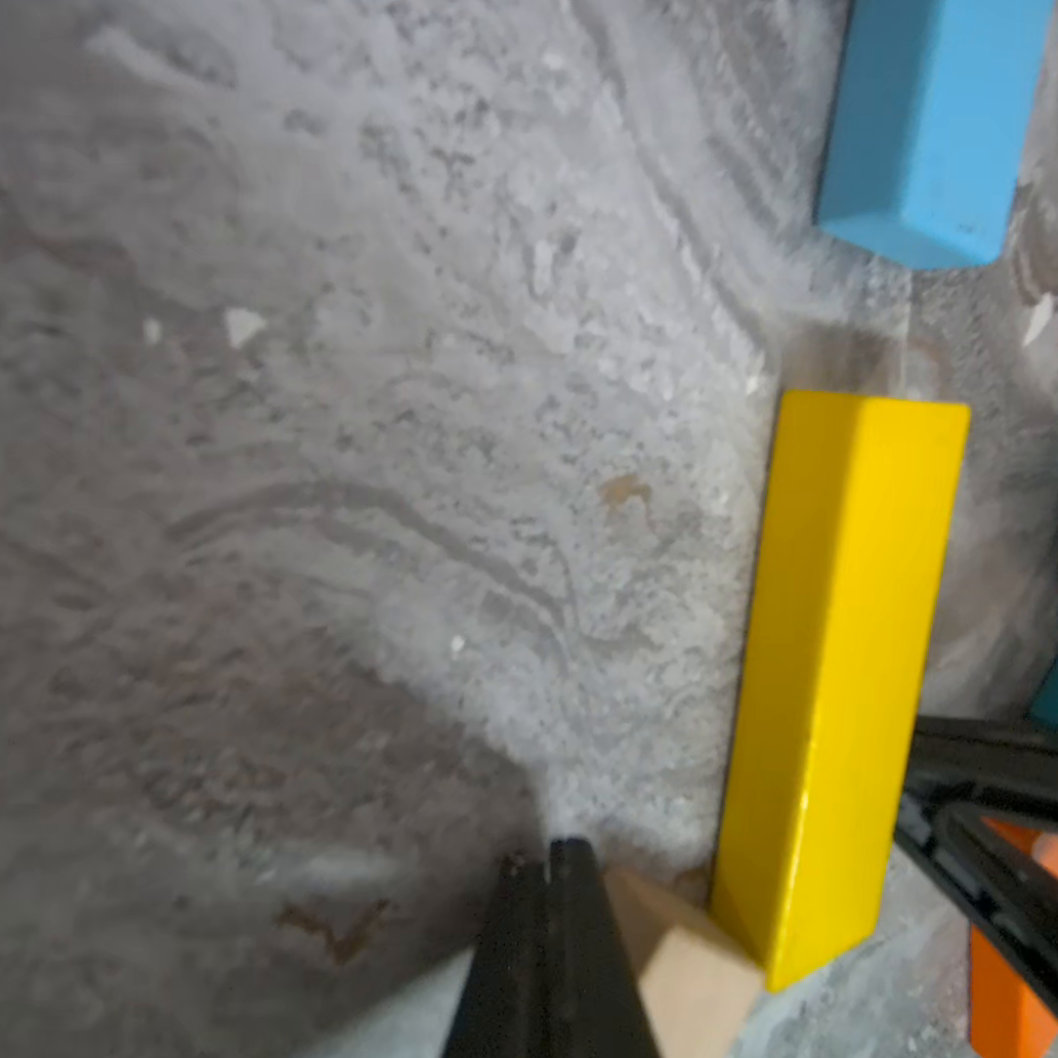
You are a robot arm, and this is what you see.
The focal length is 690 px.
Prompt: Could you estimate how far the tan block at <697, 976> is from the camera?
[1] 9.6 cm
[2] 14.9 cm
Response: 1

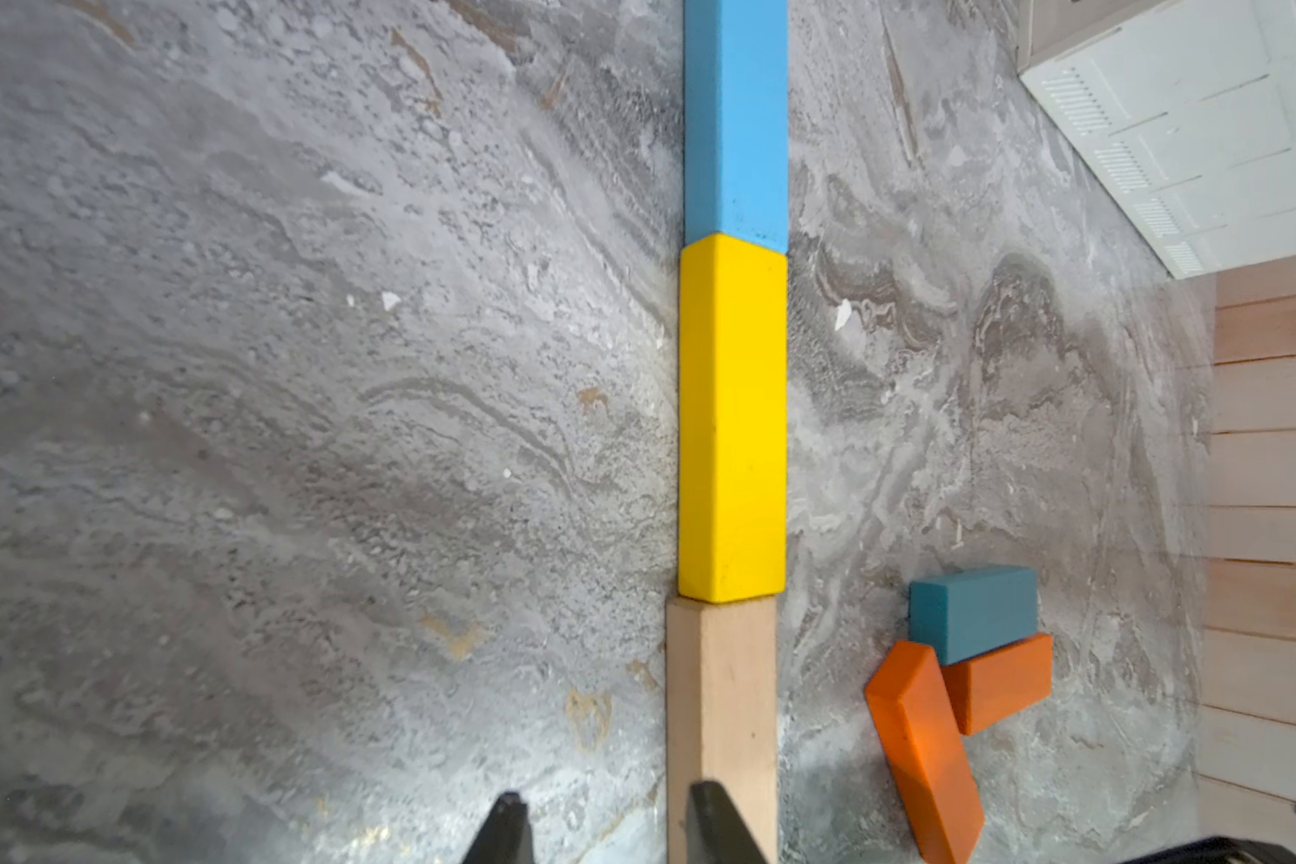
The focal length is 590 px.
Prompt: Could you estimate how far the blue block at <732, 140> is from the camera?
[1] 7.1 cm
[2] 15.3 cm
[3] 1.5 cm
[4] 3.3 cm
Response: 2

